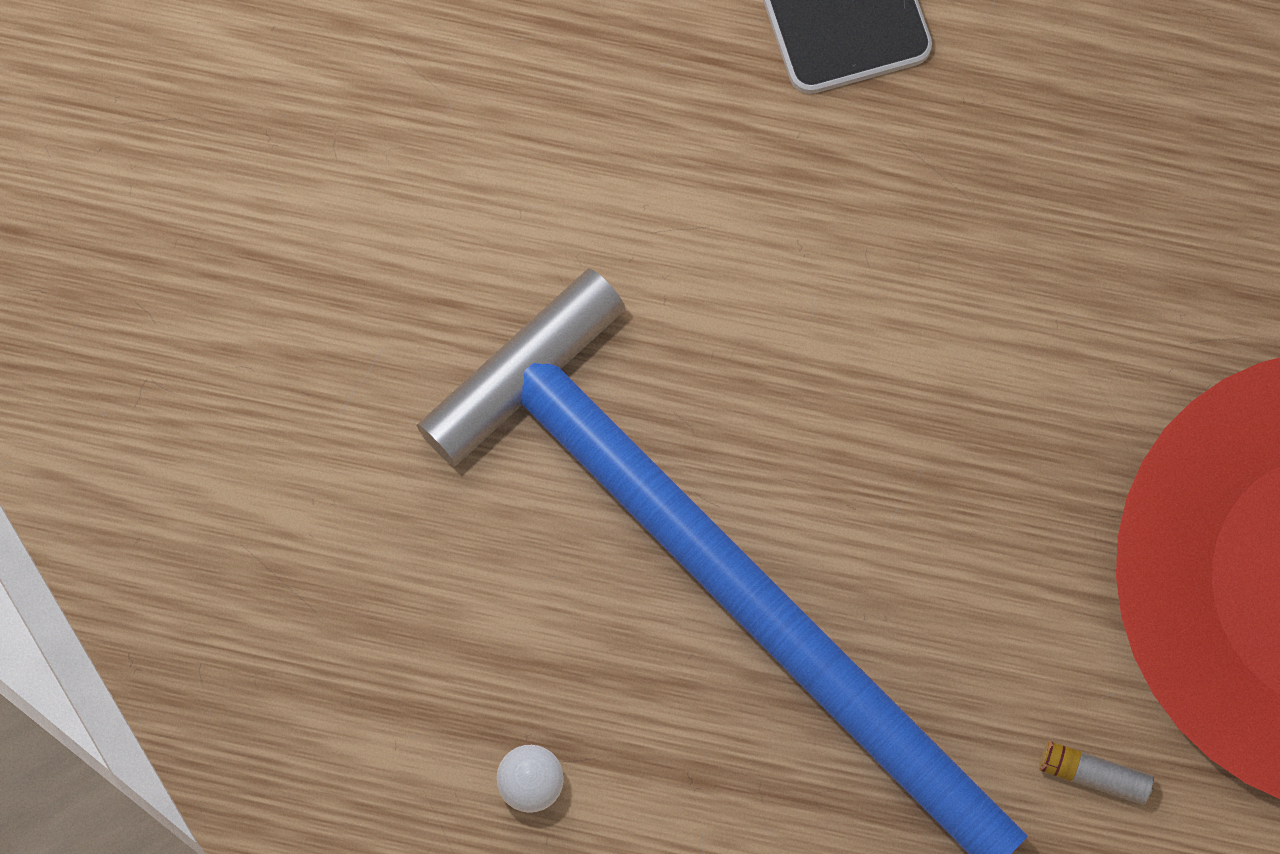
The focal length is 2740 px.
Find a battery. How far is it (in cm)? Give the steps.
Pixel: (1096, 773)
Edges: (1042, 754), (1152, 791)
Size in the image = sqrt((1152 - 1042)^2 + (791 - 754)^2) = 116 px
Actual size ≈ 5.2 cm
Distance = focal length * actual size / size in the image = 2740 * 5.2 / 116 = 122.8 cm
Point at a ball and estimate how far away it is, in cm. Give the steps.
Pixel: (530, 778)
Edges: (530, 745), (530, 811)
Size in the image = 811 - 745 = 66 px
Actual size ≈ 2.9 cm
Distance = focal length * actual size / size in the image = 2740 * 2.9 / 66 = 120.4 cm
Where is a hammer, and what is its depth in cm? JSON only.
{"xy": [704, 549], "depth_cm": 125.3}
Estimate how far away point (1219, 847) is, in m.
1.25
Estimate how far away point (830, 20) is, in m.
1.34
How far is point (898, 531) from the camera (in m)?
1.28
